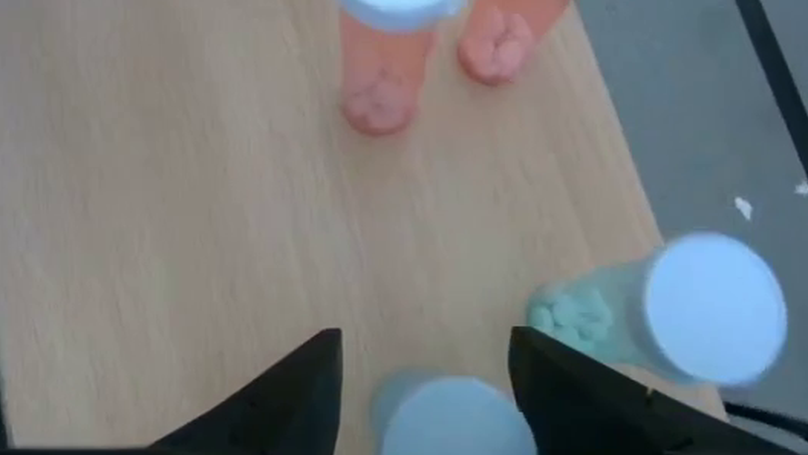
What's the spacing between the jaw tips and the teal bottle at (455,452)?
0.035 meters
